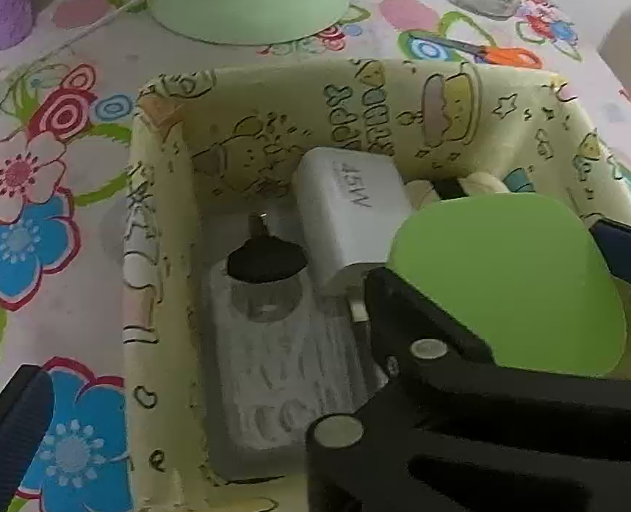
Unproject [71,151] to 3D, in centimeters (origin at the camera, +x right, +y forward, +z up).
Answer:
(-15.2, 24.9, 6.7)

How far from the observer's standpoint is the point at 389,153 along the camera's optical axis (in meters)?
0.208

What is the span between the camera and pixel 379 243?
17.2 centimetres

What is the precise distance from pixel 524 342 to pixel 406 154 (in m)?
0.115

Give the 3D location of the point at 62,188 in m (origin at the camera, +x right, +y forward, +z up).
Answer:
(-0.149, 0.236, 0.041)

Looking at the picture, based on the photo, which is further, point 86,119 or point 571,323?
point 86,119

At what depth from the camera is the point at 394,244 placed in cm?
13.5

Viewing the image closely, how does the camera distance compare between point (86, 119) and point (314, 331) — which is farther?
point (86, 119)

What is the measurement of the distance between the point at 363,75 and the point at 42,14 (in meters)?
0.339

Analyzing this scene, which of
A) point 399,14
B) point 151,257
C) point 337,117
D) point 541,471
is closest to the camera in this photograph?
point 541,471

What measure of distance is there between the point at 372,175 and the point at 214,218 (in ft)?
0.272

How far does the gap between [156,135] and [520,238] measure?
129mm

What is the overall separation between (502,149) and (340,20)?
192mm

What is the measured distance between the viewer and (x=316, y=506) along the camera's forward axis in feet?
0.215

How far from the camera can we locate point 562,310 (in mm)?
129

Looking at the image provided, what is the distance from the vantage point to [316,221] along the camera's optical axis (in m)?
0.179

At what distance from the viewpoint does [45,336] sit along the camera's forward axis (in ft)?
0.646

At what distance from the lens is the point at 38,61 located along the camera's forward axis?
28.5 centimetres

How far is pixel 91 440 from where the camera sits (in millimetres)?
179

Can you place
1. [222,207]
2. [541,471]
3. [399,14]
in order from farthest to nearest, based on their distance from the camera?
[399,14] > [222,207] > [541,471]

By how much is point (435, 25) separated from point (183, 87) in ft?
0.938

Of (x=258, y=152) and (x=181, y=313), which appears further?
(x=258, y=152)

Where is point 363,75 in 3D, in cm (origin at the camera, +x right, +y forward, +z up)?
(2.1, 16.8, 7.0)
